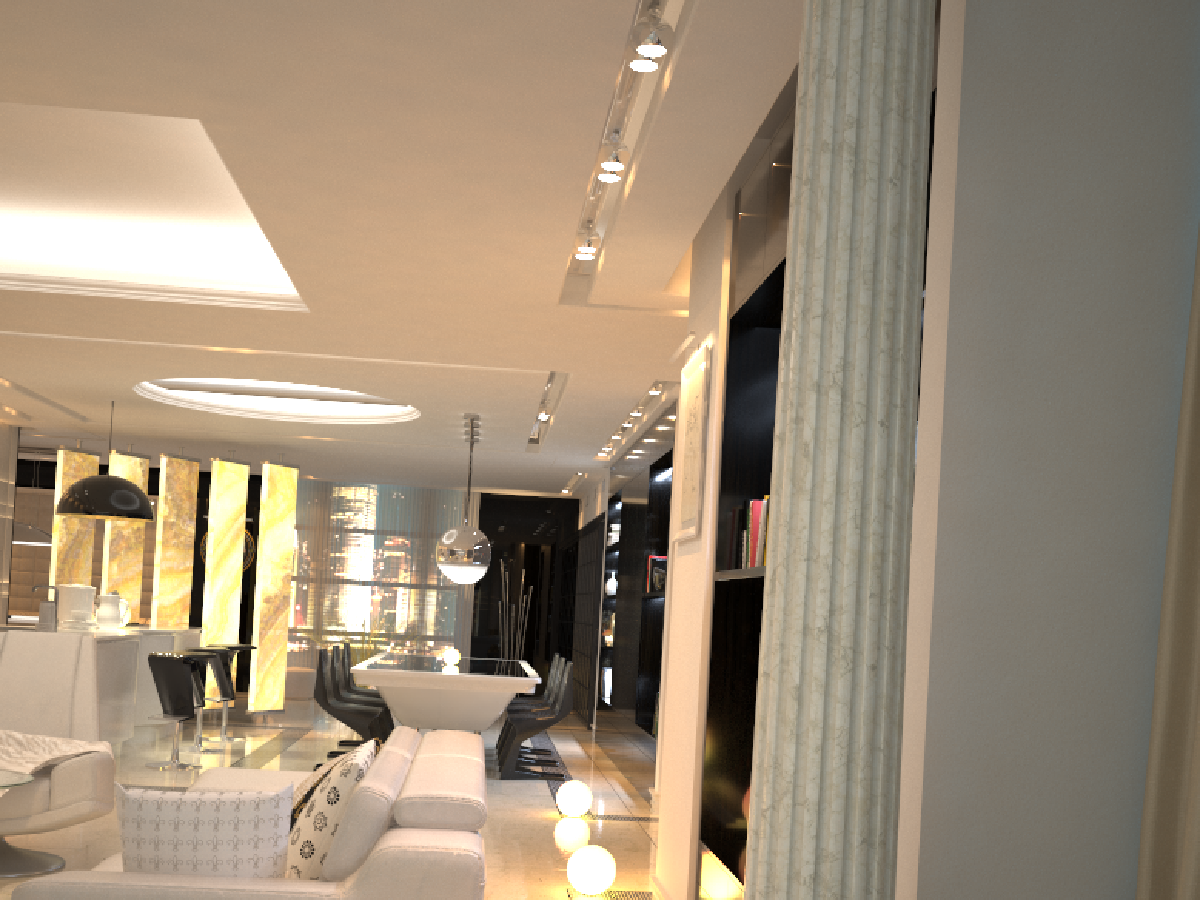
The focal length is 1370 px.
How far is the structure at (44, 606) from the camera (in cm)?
920.3
